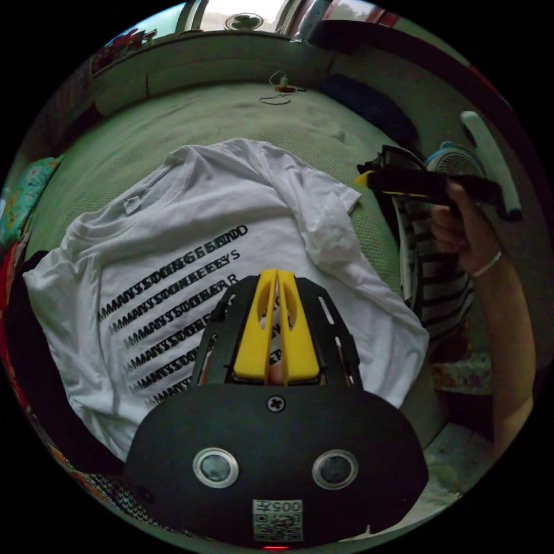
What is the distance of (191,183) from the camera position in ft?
0.810

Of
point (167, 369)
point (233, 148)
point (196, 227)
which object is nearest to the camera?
point (167, 369)

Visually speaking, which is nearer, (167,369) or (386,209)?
(167,369)

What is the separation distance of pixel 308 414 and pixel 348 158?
569 mm

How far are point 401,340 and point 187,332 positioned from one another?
1.208ft

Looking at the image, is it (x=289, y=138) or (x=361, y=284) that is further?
(x=289, y=138)

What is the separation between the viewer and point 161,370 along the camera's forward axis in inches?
6.92

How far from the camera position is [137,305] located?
18.7 centimetres

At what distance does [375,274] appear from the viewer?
0.268 m

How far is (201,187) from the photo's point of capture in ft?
0.820

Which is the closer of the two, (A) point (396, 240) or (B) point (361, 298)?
(B) point (361, 298)

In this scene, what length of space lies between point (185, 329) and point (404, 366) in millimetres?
390

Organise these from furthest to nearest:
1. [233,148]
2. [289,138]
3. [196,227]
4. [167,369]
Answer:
1. [289,138]
2. [233,148]
3. [196,227]
4. [167,369]

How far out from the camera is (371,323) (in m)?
0.250

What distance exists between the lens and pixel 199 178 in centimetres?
25.3

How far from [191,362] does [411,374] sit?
39.1 centimetres

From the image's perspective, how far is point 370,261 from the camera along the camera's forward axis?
0.289 meters

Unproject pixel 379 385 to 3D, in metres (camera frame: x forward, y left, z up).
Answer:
(0.216, -0.173, -0.183)

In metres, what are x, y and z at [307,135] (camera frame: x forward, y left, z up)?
(0.386, -0.085, 0.456)

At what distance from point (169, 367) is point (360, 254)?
0.357 metres

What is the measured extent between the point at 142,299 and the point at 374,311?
1.242 feet

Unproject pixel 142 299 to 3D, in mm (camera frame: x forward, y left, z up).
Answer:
(191, 206, -28)

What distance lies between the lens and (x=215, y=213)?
0.245 metres
